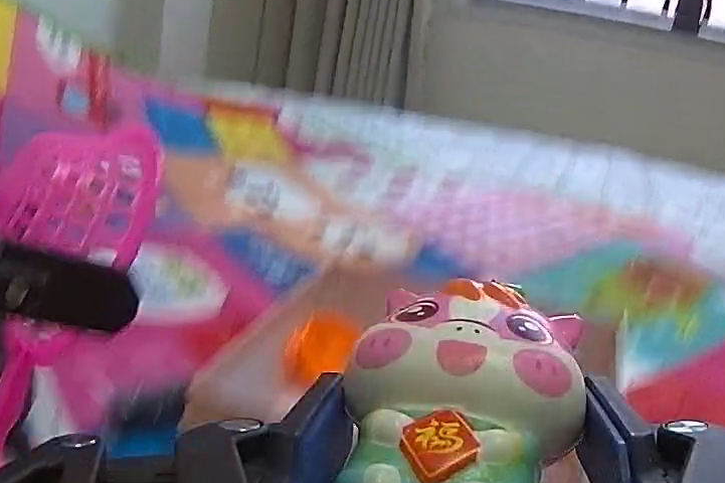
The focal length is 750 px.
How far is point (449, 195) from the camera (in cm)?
90.0
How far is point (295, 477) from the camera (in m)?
0.096
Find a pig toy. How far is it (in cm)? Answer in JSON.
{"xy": [463, 394], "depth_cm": 12.2}
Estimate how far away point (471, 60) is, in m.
2.259
